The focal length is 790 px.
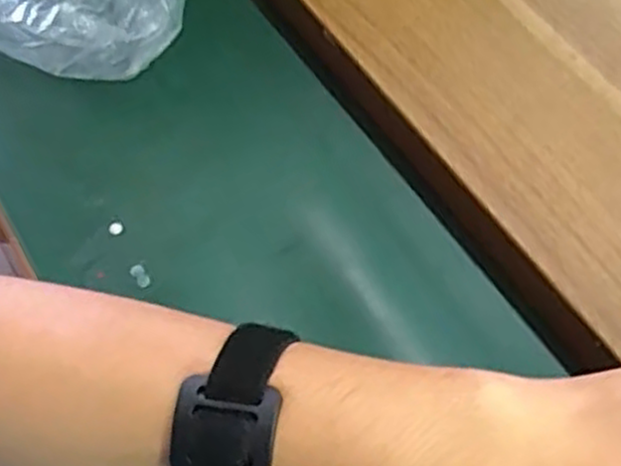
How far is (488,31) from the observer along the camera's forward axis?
0.396 m

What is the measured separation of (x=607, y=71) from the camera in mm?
391

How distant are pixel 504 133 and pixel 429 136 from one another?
0.111ft

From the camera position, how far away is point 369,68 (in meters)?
0.393

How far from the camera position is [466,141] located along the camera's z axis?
1.207ft

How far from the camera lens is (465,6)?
1.322 feet

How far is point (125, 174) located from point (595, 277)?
22.1 cm

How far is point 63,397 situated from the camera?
0.271m

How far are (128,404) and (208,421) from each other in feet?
0.103

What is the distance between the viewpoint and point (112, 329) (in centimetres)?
28.6

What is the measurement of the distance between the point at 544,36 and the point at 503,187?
0.090 meters

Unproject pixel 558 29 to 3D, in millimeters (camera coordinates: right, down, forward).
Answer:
(122, -99, 401)

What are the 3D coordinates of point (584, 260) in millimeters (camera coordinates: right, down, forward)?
(116, 12, 337)

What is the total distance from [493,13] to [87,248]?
0.751 ft

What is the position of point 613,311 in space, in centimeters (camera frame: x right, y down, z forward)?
(12.4, 3.3, 32.7)

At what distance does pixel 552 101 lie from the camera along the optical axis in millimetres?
375

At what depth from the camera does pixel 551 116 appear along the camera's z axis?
371mm

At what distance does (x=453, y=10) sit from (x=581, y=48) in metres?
0.065
